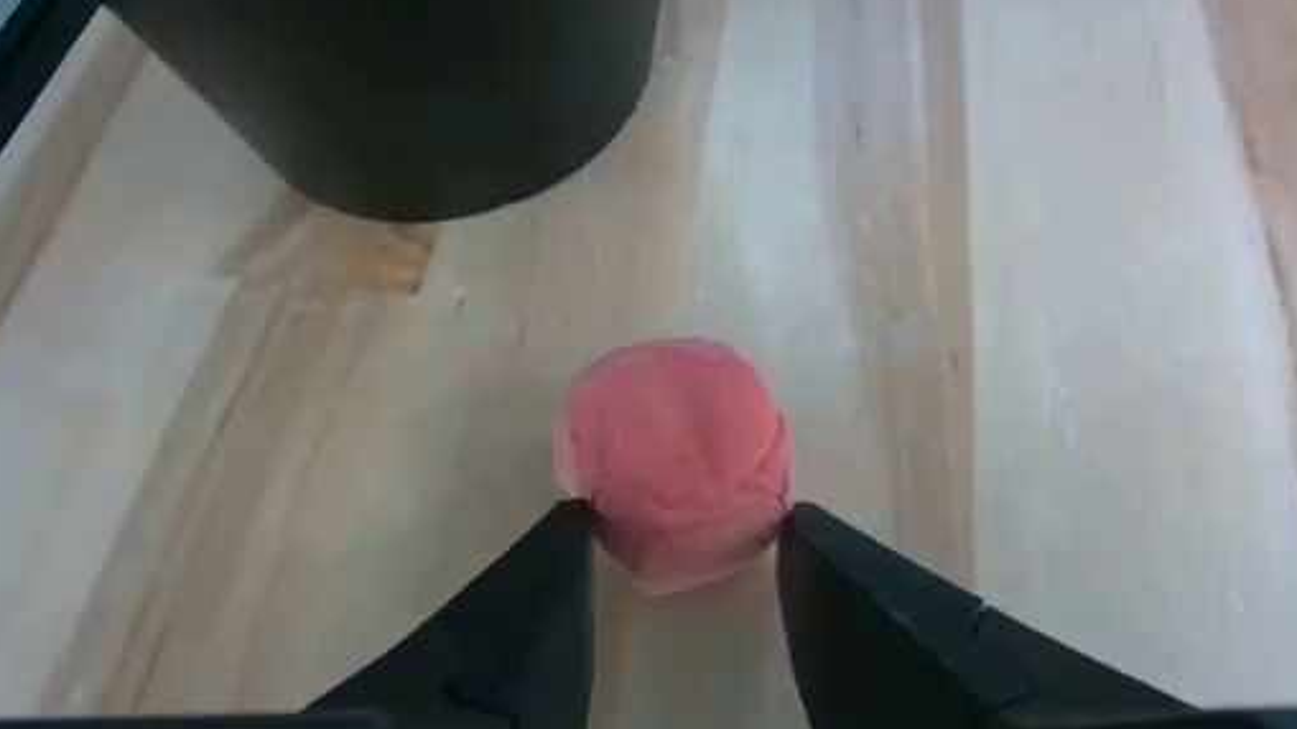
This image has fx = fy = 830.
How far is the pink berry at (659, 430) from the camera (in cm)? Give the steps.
True size ≈ 3.2 cm
Edge pixels: (606, 356), (753, 558)
Size in pixels = sqrt((753 - 606)^2 + (558 - 356)^2) = 250 px
Depth = focal length * true size / size in pixels = 830 * 3.2 / 250 = 10.6 cm
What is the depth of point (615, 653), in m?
0.112
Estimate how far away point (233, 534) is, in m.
0.125
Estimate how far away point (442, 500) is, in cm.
12.5
